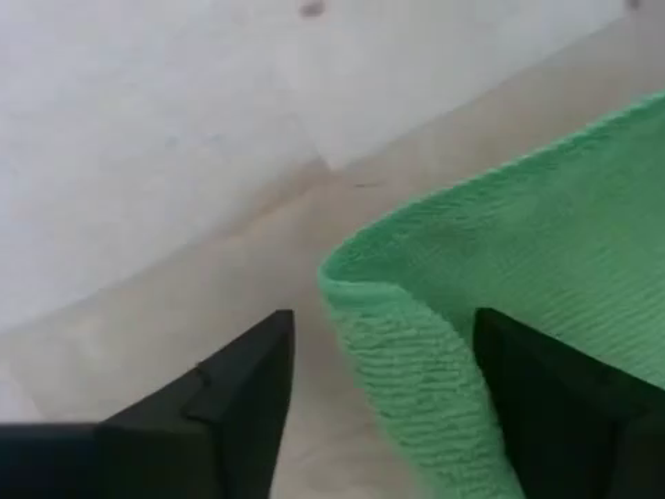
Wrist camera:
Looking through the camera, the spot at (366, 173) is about 11.2 cm away.
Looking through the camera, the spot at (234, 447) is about 6.6 cm away.
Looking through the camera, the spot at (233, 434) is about 6.5 cm away.
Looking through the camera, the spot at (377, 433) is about 11.8 cm away.
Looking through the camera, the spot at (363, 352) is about 9.4 cm away.
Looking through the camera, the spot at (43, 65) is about 10.3 cm away.
